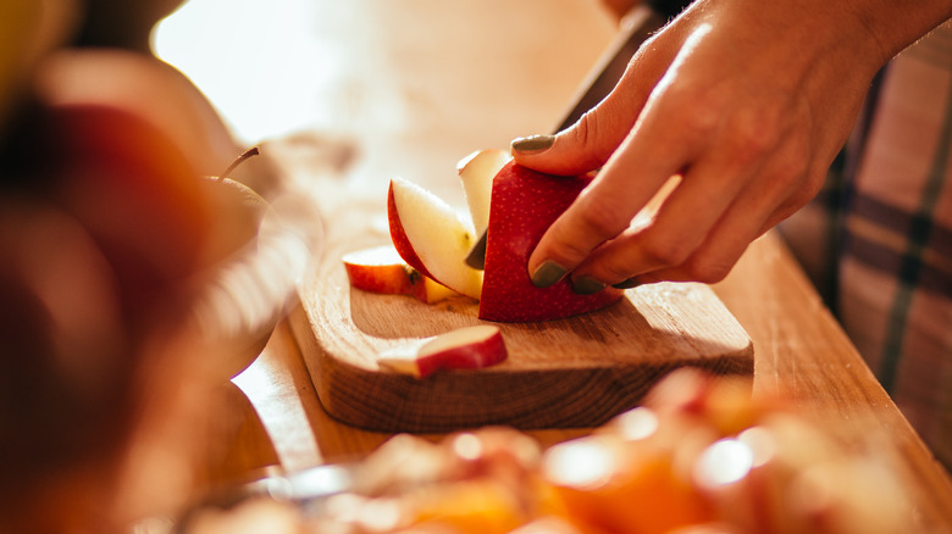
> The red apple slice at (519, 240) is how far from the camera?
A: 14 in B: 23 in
B
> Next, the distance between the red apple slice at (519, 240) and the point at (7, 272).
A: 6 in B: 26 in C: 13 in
C
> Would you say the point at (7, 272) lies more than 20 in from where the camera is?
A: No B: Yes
A
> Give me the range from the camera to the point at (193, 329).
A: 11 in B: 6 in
A
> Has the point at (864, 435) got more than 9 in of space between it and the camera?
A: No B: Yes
B
